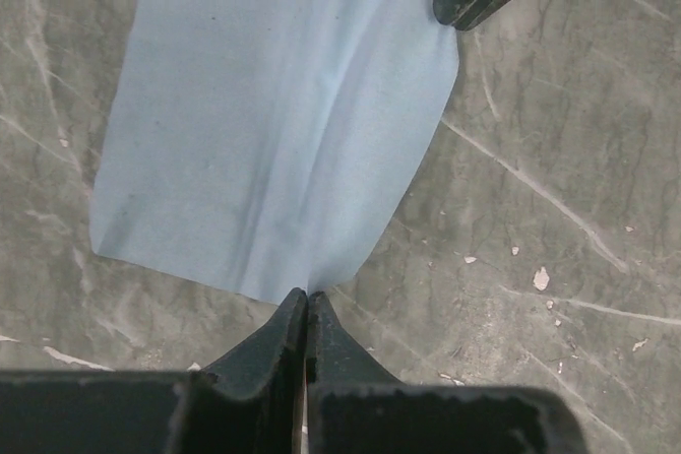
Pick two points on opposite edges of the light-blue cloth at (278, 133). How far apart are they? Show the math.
Actual size ≈ 11.9 cm
Opposite edges: (117, 94), (416, 167)
Apparent size = sqrt((416 - 117)^2 + (167 - 94)^2) = 308 px
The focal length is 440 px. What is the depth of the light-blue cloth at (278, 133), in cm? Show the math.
Depth = focal length * actual size / apparent size = 440 * 11.9 / 308 = 17.0 cm
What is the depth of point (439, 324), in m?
0.172
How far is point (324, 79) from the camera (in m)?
0.166
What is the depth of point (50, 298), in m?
0.177
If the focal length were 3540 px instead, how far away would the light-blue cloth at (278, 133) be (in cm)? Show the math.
Depth = focal length * actual size / apparent size = 3540 * 11.9 / 308 = 136.8 cm
